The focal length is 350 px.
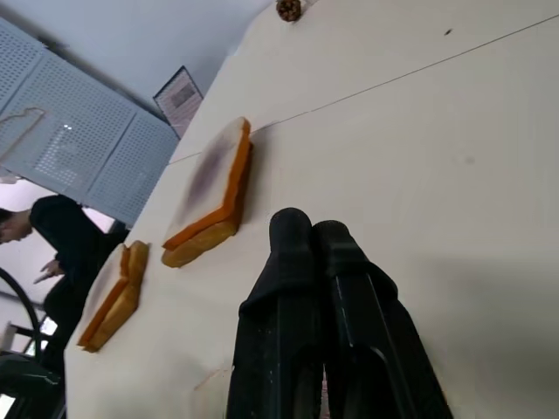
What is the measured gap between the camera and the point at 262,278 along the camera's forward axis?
0.071 meters

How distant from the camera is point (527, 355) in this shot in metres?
0.106

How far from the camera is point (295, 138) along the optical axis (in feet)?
1.000

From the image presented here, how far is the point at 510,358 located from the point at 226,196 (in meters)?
0.224

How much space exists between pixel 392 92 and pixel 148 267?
0.392 metres

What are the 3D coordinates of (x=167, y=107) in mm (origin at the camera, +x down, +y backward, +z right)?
(-350, -1180, -376)

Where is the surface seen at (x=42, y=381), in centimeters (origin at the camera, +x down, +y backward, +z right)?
(9.3, -18.4, -12.7)

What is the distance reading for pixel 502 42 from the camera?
0.580 feet

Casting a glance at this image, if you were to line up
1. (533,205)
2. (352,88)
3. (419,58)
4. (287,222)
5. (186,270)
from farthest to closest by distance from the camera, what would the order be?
(186,270), (352,88), (419,58), (533,205), (287,222)

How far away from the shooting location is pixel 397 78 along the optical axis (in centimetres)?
23.3

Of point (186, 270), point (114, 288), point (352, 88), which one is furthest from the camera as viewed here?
point (114, 288)

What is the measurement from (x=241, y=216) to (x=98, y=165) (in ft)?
4.350

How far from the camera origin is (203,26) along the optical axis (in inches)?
34.69

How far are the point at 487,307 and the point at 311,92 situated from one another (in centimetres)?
25.6

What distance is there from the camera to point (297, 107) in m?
0.335

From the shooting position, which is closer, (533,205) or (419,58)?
(533,205)

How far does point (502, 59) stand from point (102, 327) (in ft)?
1.630

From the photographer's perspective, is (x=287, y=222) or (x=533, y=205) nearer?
(x=287, y=222)

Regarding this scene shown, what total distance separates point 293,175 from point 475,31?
14.9 centimetres

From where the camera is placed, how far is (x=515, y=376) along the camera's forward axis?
0.344 ft

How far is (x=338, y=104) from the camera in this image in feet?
0.904

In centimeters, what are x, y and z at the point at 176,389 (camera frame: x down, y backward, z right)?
(13.4, -25.4, -7.4)
